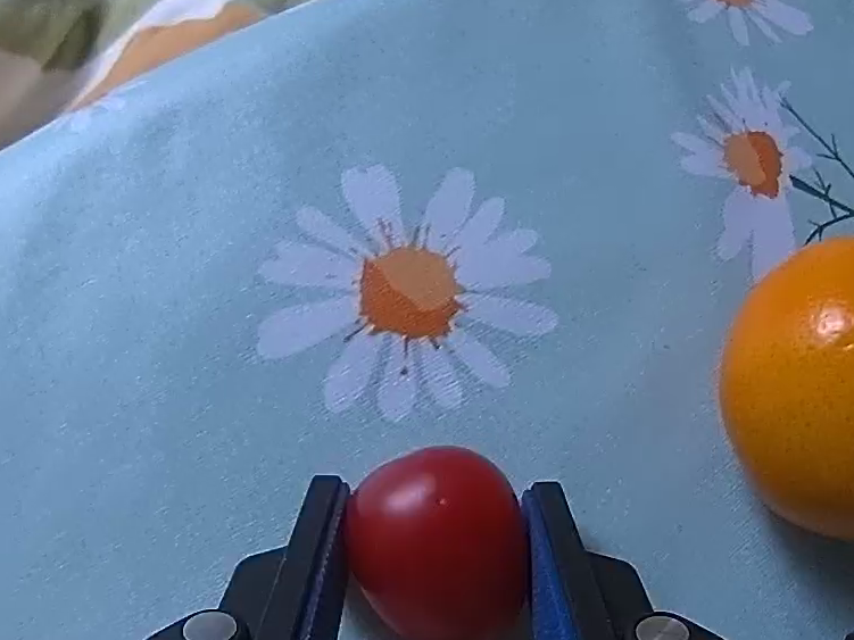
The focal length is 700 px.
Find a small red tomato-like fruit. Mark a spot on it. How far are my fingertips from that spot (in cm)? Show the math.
Where the fingertips would meet: at (436, 503), depth ≈ 13.1 cm
Small red tomato-like fruit: at (436, 548), depth ≈ 10.0 cm
Forward = object depth − fingertip depth = 10.0 − 13.1 = -3.1 cm
Right of the fingertips ≈ 0.0 cm
Down from the fingertips ≈ -0.1 cm
Straight-line distance = √(forward² + right² + down²) = √((-3.1)² + 0.0² + (-0.1)²) = 3.1 cm
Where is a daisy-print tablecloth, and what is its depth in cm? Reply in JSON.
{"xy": [171, 422], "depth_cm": 13.3}
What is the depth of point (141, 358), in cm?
13.8
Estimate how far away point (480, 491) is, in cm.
10.6
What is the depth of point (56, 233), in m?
0.148
